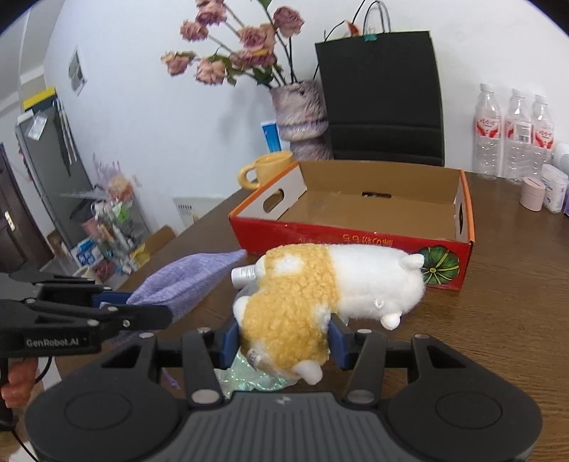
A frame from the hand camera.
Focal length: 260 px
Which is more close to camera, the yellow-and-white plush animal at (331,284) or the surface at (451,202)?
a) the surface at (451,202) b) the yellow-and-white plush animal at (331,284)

b

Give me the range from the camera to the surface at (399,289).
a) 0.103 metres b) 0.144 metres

b

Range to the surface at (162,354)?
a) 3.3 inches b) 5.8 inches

a

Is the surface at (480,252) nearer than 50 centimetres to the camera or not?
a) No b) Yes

b

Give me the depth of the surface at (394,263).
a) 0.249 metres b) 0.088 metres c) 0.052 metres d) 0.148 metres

d

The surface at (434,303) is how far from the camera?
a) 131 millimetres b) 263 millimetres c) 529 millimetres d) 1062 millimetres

b

